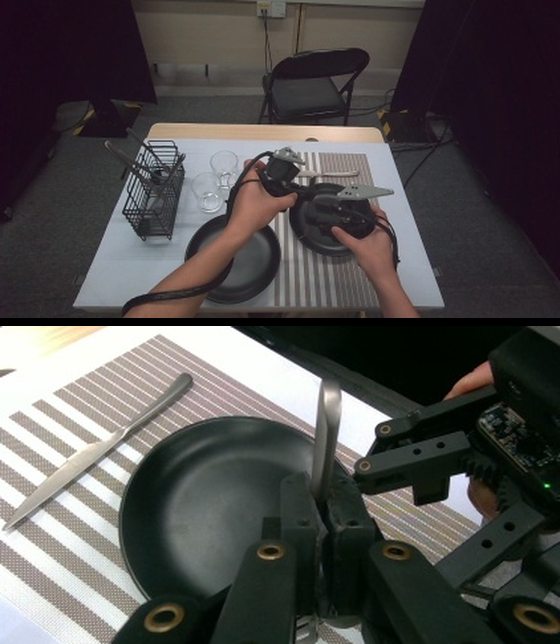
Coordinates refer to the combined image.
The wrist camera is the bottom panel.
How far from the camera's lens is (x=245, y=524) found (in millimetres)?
294

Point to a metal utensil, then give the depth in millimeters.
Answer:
(327,428), 81 millimeters

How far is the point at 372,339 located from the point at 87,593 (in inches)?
52.73

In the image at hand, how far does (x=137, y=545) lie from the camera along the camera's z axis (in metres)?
0.251

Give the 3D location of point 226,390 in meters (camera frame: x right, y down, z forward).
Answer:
(-0.064, -0.113, 0.388)

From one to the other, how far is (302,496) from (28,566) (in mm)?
255

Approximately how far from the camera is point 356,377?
1.460 m

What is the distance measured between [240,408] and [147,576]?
0.702 feet

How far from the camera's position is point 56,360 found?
0.357 meters

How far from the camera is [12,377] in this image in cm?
33.3

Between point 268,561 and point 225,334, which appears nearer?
point 268,561

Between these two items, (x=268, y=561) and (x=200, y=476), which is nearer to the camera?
(x=268, y=561)

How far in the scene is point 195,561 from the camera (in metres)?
0.266

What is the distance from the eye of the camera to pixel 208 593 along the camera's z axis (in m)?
0.254

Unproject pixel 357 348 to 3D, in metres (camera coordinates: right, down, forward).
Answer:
(0.323, -0.572, 1.345)

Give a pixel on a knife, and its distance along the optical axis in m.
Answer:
[95,450], 0.306 m

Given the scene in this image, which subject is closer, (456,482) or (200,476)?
(200,476)

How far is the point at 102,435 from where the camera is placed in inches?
12.59
